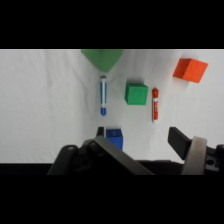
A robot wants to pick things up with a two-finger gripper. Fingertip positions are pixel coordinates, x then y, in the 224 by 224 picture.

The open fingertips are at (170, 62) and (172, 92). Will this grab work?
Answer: No

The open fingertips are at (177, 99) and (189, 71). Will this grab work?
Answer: No

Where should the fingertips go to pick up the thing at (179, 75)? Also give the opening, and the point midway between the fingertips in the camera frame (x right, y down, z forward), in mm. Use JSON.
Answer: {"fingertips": [[182, 84], [193, 56]], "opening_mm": 79, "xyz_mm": [222, -125, 356]}

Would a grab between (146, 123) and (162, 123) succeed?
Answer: No

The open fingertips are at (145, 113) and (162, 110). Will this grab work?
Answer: Yes

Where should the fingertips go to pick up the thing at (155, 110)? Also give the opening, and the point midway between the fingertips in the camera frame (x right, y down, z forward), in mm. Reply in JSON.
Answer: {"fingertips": [[148, 107], [159, 105]], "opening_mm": 36, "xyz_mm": [142, -24, 414]}

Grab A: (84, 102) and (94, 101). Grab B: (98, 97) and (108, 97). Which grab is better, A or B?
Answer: B

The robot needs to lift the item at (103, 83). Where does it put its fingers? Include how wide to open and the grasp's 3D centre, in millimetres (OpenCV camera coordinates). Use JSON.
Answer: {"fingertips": [[97, 97], [109, 97]], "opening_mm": 38, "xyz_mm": [-29, -53, 388]}

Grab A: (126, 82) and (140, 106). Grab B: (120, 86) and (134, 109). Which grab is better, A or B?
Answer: A

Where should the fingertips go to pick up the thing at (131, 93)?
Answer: [[135, 79], [135, 106]]

